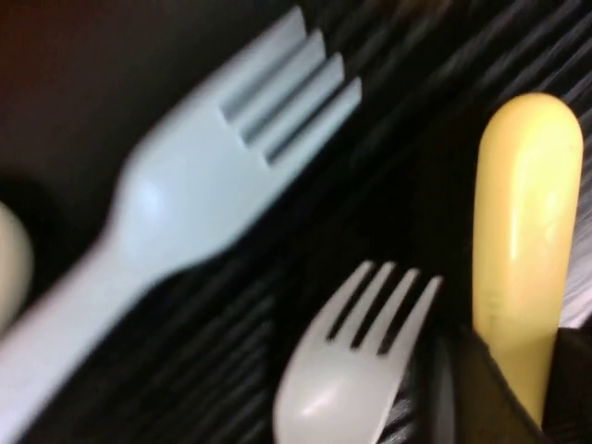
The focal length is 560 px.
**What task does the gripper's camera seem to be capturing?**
It seems to be handling or sorting utensils on a dark surface.

**What's the as-the-crow-flies distance from the point at column 432, row 299 to the pale fork located at column 347, row 379 in meters? Number only.**
0.028

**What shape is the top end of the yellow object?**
The top end of the yellow object is smoothly rounded.

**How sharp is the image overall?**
Partly blurry

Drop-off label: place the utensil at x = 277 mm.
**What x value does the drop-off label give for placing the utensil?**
The label gives an x value of 277 mm.

